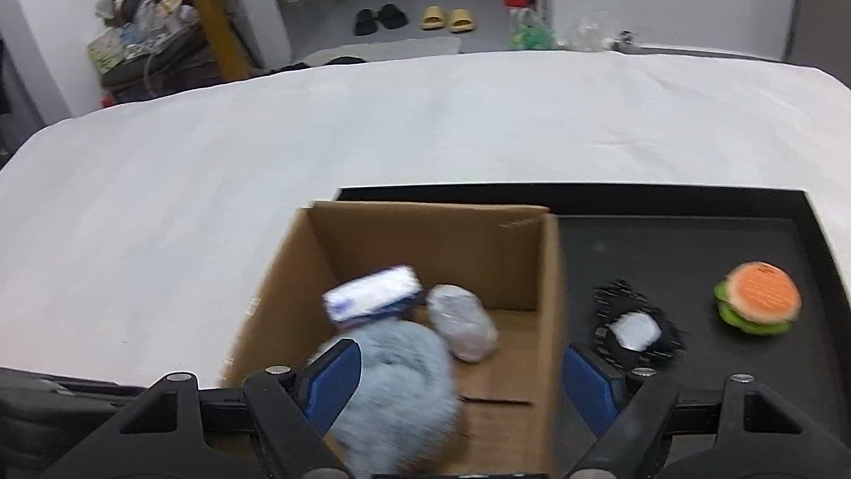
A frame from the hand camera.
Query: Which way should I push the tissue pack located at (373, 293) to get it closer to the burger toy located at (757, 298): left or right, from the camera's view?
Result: right
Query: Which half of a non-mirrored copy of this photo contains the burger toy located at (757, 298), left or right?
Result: right
